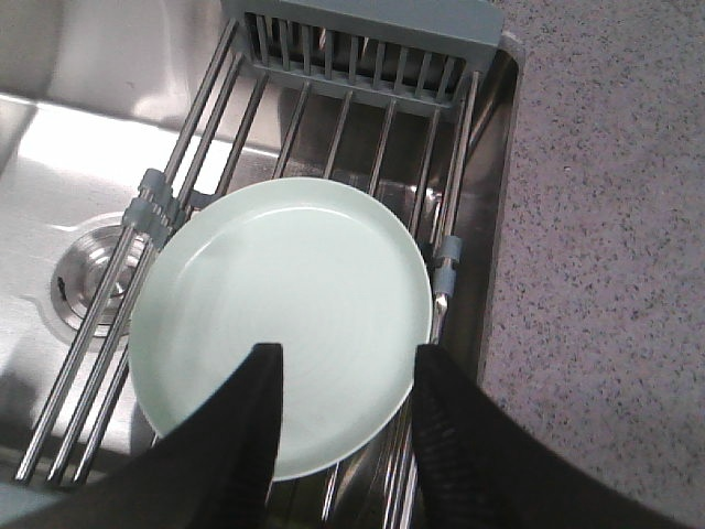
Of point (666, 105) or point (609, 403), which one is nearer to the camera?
point (609, 403)

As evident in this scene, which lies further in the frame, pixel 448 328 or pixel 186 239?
pixel 186 239

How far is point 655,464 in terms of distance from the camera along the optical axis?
0.857 ft

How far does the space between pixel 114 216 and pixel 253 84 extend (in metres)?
0.21

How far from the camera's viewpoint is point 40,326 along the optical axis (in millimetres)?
486

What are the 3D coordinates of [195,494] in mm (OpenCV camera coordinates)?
(-20, 31, 68)

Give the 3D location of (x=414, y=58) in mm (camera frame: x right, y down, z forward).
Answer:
(44, -139, 399)

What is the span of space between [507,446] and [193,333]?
0.941 feet

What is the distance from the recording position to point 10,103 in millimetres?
570

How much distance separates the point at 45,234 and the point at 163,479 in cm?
53.4

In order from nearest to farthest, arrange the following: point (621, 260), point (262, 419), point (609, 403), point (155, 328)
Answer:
point (262, 419), point (609, 403), point (621, 260), point (155, 328)

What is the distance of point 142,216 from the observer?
0.31m

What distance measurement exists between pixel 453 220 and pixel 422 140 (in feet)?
0.41

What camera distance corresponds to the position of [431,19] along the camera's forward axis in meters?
0.36

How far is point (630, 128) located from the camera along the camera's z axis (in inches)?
13.44

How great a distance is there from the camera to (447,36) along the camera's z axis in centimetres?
36.2

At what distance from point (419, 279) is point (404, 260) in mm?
17

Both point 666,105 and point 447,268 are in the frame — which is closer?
point 447,268

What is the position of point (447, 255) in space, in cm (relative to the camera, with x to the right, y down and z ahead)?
(5.3, 0.4, 31.2)

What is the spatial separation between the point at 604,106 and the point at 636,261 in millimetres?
108

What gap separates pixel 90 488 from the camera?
0.06 metres

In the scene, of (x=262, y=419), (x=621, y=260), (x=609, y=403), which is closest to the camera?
(x=262, y=419)

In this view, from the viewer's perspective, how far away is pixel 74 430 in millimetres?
296
